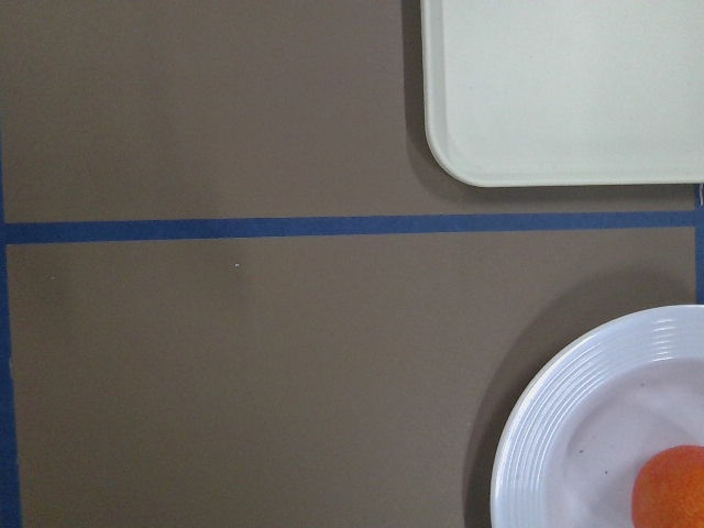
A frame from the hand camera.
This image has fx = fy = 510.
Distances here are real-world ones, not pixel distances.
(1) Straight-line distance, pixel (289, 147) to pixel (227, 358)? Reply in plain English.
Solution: It comes to 0.115 meters.
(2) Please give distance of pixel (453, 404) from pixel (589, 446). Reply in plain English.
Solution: Straight line: 0.085 meters.
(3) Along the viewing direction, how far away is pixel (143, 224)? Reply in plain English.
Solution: The camera is 0.257 meters from pixel (143, 224).
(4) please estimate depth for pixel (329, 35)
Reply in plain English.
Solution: Roughly 0.274 meters.
